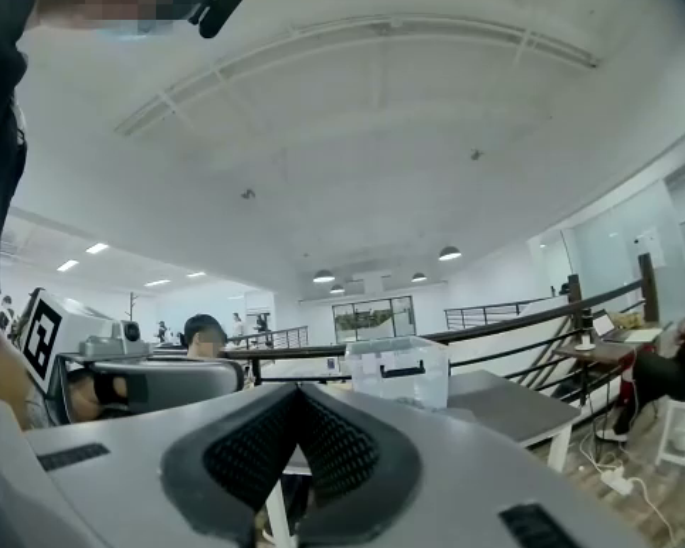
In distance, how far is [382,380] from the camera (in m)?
0.77

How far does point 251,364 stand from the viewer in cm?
148.7

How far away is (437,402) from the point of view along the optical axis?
75.8 centimetres

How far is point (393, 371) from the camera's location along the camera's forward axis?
77.1cm

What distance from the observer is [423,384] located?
765 mm

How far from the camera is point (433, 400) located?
0.76 metres

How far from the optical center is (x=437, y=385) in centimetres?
77.2
